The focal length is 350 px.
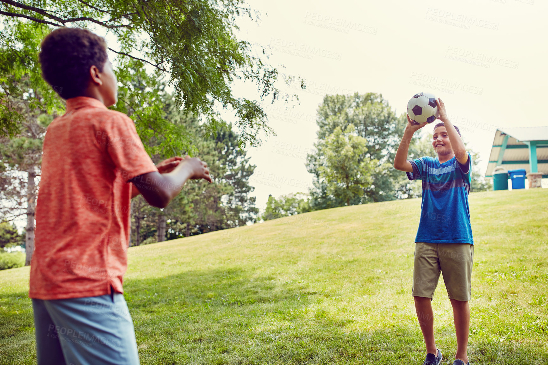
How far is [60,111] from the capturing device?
354 inches

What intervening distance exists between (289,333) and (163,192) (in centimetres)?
395

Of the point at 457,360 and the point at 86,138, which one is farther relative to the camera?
the point at 457,360

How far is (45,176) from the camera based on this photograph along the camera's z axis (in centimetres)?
151

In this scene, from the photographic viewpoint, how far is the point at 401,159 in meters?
3.68

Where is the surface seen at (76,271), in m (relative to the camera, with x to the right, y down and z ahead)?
(-0.77, 0.35, 1.39)

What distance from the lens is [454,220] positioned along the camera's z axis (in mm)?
3383

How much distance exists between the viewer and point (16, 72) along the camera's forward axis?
25.8 feet

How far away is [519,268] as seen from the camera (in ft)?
23.5

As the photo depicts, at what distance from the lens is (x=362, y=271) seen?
8.51 metres

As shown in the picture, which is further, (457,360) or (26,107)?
(26,107)

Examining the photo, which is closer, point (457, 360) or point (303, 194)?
point (457, 360)

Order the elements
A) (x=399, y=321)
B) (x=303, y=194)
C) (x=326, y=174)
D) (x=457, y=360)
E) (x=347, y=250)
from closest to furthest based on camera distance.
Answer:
(x=457, y=360)
(x=399, y=321)
(x=347, y=250)
(x=326, y=174)
(x=303, y=194)

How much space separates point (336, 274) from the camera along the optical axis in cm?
844

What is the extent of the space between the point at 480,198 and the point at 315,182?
85.0 ft

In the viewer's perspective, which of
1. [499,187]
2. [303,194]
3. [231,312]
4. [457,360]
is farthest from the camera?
[303,194]

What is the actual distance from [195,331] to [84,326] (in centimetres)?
410

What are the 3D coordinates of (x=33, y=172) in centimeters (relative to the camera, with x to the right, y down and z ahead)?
(-1359, -55, 2005)

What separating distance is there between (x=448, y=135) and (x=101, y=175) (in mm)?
3076

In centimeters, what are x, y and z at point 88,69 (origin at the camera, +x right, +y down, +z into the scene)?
(-80, -49, 154)

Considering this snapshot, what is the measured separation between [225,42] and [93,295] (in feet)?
22.2

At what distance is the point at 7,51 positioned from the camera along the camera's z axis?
7.62 m

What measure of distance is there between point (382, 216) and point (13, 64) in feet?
46.0
